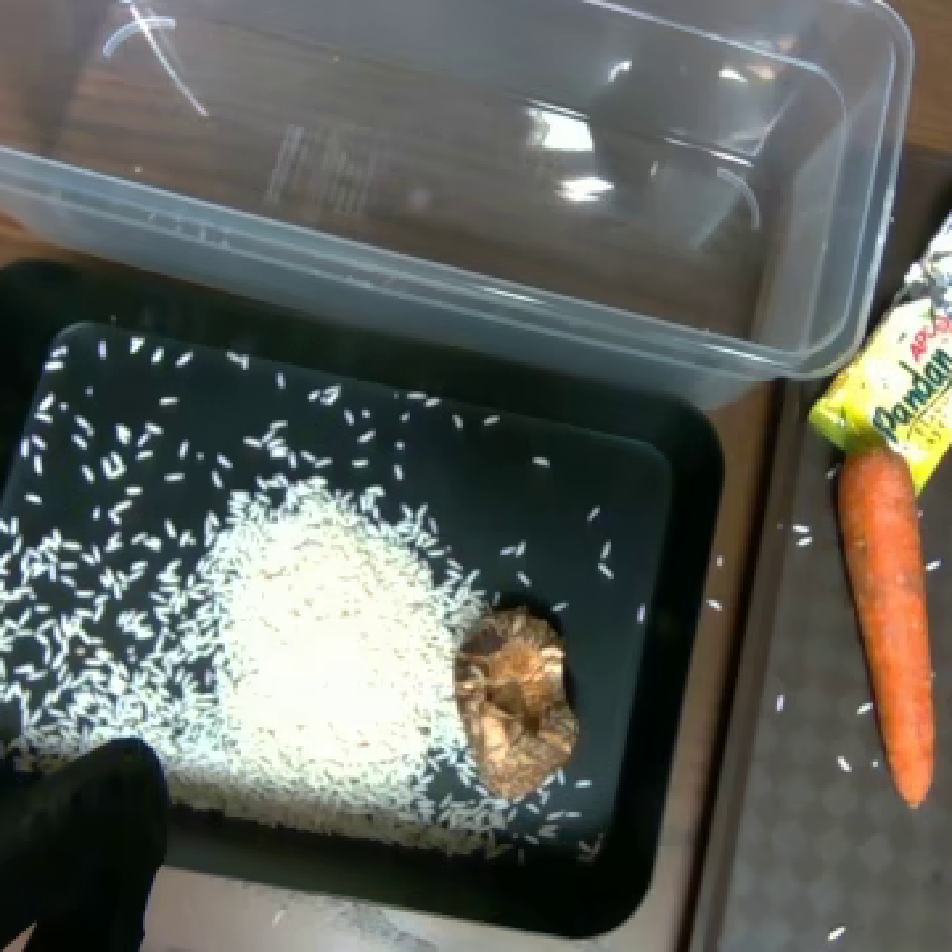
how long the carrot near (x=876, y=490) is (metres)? 0.134 m.
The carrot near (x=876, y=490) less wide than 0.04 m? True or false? True.
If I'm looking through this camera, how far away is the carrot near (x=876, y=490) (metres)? 0.321 m.
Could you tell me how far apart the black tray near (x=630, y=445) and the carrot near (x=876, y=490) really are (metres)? 0.095 m.
